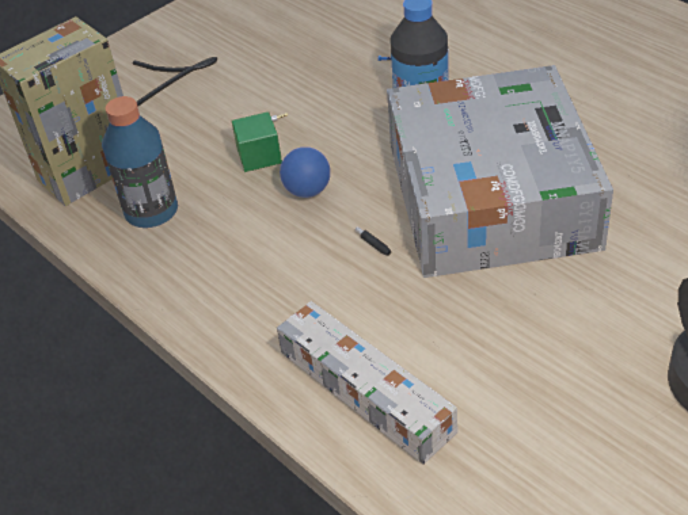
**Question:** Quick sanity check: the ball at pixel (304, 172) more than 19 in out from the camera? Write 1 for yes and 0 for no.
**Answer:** 1

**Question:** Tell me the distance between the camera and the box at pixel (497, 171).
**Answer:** ~38.9 in

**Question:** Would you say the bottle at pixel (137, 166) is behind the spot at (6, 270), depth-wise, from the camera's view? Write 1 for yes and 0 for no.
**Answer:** 0

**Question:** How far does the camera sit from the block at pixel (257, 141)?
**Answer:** ~43.9 in

